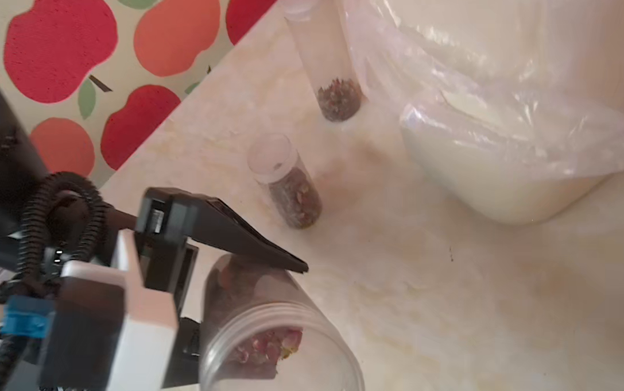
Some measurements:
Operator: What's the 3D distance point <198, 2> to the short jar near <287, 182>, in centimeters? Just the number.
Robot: 45.4
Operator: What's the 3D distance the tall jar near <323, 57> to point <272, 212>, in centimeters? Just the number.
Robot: 18.8
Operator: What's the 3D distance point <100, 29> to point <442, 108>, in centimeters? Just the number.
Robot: 57.0
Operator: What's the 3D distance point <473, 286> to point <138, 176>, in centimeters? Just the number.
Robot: 52.6
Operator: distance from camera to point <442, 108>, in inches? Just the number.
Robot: 11.1
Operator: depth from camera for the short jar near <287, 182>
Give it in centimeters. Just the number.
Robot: 42.4
